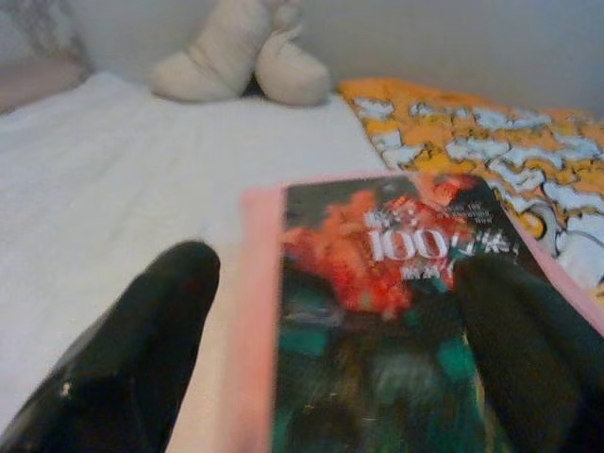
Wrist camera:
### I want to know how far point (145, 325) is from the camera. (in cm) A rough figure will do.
6cm

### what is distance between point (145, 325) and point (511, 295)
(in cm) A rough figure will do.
7cm

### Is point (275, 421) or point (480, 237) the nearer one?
point (275, 421)

